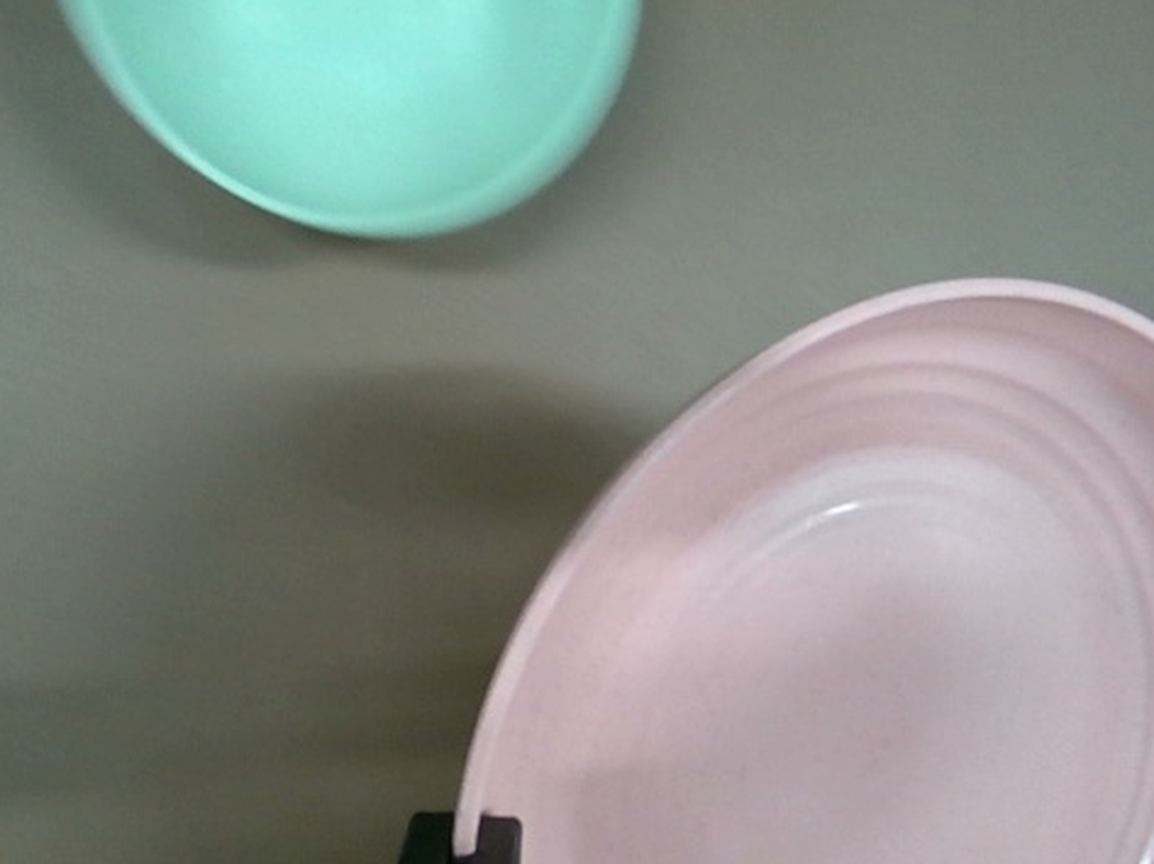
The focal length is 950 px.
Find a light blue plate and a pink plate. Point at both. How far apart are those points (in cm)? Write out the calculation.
Light blue plate: pixel (359, 91), depth ≈ 25.8 cm
Pink plate: pixel (891, 701), depth ≈ 18.4 cm
Offset across the image ≈ 19.4 cm
Depth offset = 25.8 - 18.4 = 7.4 cm
Total distance = sqrt(offset across the image^2 + depth offset^2) = sqrt(19.4^2 + 7.4^2) = 20.8 cm
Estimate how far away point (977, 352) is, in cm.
15.8
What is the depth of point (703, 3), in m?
0.288
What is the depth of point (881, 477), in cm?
17.1
